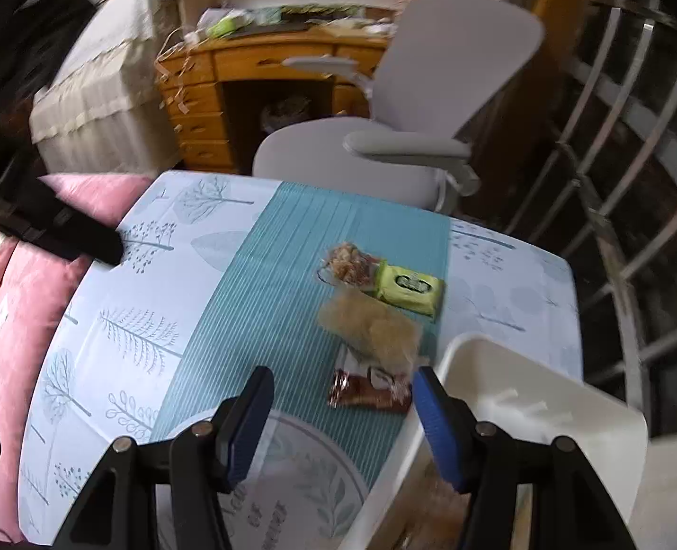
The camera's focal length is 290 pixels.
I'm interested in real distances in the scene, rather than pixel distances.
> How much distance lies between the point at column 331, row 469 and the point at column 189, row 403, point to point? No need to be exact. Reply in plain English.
approx 14 centimetres
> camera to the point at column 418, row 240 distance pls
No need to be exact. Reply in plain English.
34 centimetres, roughly.
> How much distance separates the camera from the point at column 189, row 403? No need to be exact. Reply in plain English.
It's about 23 centimetres away.
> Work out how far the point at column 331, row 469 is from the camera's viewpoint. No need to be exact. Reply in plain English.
Maybe 20 centimetres.
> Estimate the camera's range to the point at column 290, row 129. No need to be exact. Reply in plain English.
About 82 centimetres from the camera.
